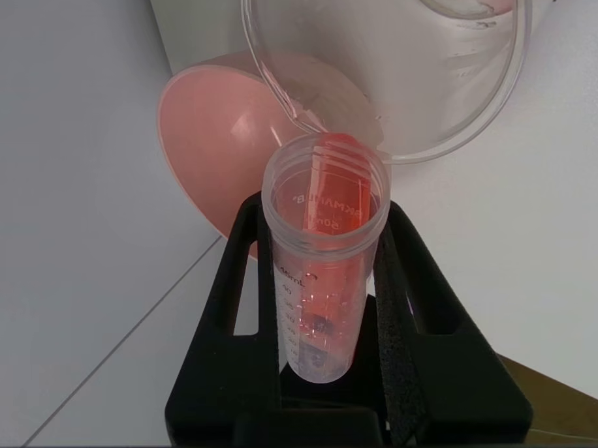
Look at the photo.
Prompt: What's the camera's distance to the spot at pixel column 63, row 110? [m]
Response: The camera is 0.27m from the spot at pixel column 63, row 110.

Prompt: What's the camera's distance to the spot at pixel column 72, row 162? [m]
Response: The camera is 0.28m from the spot at pixel column 72, row 162.

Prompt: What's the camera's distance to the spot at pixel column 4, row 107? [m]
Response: The camera is 0.24m from the spot at pixel column 4, row 107.

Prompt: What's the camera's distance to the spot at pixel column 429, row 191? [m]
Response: The camera is 0.28m from the spot at pixel column 429, row 191.

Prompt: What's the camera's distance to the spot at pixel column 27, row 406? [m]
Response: The camera is 0.32m from the spot at pixel column 27, row 406.

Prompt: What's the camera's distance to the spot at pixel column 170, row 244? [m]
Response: The camera is 0.40m from the spot at pixel column 170, row 244.

